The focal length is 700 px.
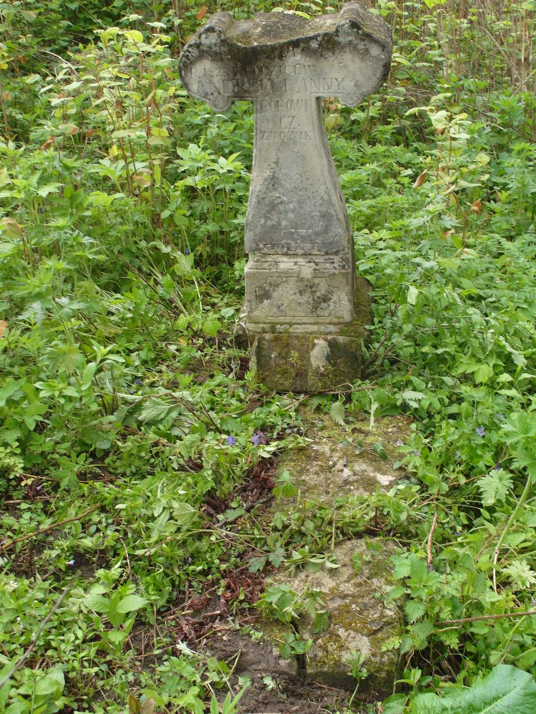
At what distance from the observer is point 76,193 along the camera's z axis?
349cm

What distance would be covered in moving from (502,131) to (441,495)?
3.52 metres

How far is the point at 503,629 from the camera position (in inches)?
85.6

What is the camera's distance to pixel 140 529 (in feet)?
8.83

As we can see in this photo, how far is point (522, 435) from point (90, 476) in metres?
1.78

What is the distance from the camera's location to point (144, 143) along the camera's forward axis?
457cm

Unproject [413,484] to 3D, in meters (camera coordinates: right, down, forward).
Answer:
(0.60, 0.52, 2.86)

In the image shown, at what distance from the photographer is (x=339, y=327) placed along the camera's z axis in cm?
343

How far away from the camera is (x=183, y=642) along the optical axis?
238cm

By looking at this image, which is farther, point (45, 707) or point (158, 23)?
point (158, 23)

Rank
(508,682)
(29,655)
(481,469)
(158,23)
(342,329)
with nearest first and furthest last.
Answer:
(508,682), (29,655), (481,469), (342,329), (158,23)

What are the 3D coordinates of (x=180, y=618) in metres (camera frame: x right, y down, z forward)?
(-0.31, 0.92, 2.45)

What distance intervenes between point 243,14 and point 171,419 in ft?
14.7

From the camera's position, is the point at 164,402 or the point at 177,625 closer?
the point at 177,625

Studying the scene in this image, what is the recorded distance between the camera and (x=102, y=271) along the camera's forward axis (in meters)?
4.26

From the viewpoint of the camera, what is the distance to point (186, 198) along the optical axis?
463 cm

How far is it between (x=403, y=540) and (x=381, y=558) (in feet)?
0.43

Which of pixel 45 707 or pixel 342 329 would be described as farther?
pixel 342 329

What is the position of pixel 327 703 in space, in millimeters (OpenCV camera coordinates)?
(189, 1105, 2221)

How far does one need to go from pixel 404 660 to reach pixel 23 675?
47.8 inches

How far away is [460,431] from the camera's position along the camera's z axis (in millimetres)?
2883

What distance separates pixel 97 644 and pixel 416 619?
1049 mm

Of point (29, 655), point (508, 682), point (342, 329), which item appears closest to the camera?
point (508, 682)
